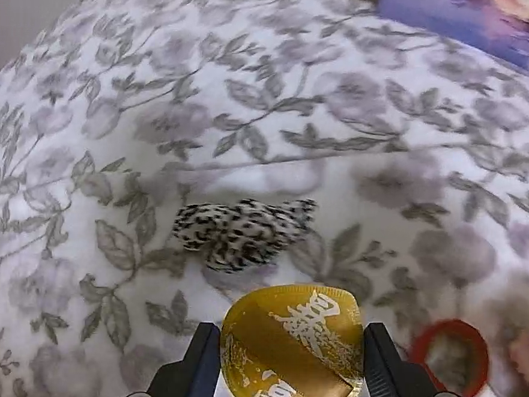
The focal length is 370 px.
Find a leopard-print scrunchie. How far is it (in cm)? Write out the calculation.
Location: (242, 234)
Endpoints: (178, 243), (310, 228)
Apparent size = √((310 - 178)² + (243 - 228)²) = 133 px
Actual size ≈ 8.3 cm
Depth = focal length · actual size / apparent size = 370 · 8.3 / 133 = 23.1 cm
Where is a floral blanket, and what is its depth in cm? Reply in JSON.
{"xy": [170, 96], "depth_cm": 33.6}
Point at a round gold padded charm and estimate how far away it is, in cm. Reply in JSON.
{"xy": [290, 366], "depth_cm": 10.9}
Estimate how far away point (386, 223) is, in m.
0.267
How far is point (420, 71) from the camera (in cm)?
34.3
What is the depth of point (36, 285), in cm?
25.1
